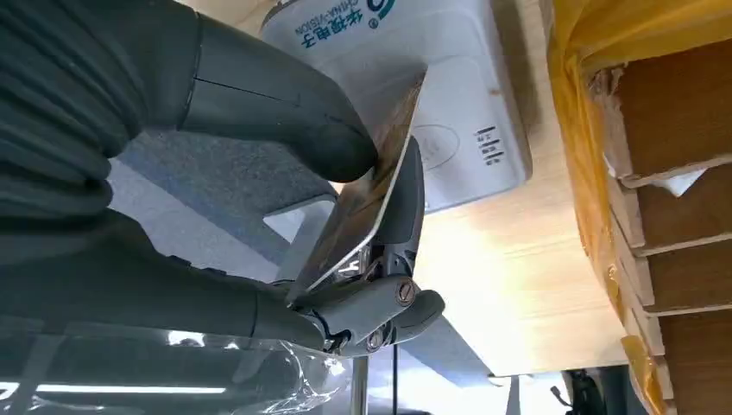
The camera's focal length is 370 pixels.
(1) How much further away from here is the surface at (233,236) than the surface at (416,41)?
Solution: 1.597 meters
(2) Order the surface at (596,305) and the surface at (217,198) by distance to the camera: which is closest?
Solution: The surface at (596,305)
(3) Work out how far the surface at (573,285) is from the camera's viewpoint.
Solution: 0.336 meters
